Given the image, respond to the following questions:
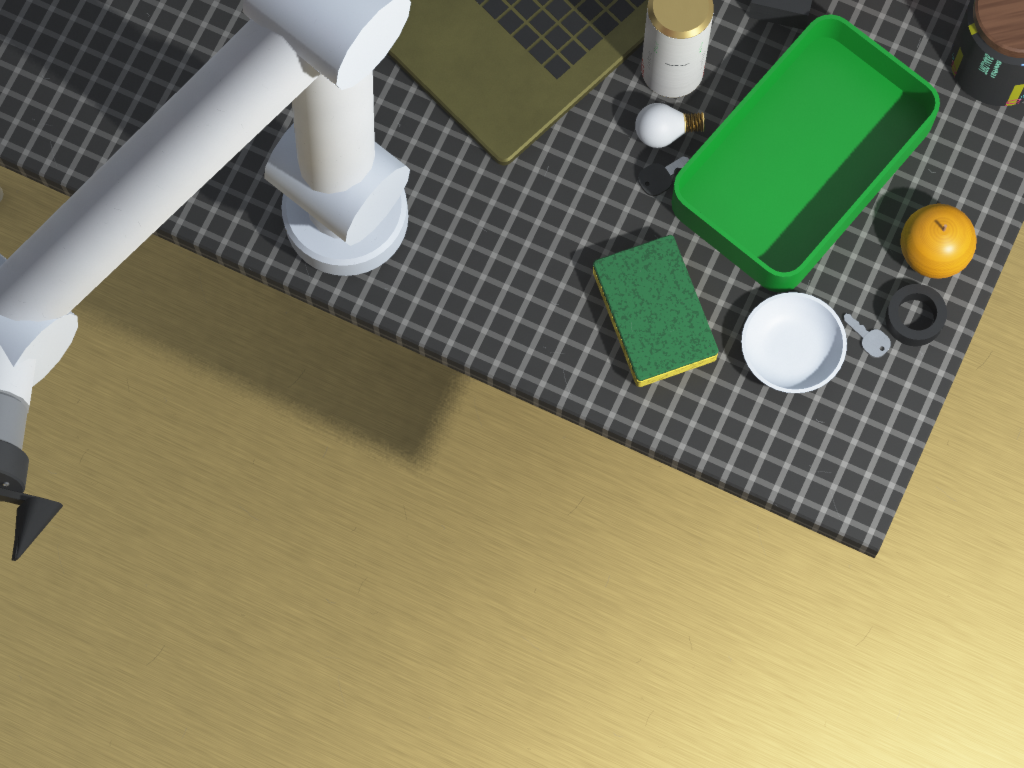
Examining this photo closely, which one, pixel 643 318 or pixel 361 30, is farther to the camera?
pixel 643 318

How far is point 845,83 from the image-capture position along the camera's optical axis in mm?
2152

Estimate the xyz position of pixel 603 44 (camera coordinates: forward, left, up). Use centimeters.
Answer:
(215.5, -7.8, 28.8)

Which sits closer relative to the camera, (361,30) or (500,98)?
(361,30)

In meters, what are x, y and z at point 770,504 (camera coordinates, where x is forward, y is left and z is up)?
(2.063, -0.210, -0.098)

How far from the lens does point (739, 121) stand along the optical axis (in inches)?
84.19

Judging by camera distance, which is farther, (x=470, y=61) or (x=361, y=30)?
(x=470, y=61)

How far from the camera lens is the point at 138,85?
7.092 ft

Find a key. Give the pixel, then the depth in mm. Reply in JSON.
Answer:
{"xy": [869, 338], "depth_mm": 2092}

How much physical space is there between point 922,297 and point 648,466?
87.3 centimetres

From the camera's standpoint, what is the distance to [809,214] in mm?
2121

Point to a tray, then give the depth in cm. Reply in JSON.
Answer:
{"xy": [804, 153], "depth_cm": 213.6}

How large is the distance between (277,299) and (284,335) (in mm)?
45

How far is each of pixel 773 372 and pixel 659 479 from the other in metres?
0.854

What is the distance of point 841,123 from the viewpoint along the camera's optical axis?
7.030 feet

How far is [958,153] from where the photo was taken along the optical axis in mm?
2138

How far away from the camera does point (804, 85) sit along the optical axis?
2.152 metres

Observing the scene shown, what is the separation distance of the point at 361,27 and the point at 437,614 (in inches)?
50.45

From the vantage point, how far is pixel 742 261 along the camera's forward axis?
209.3 cm
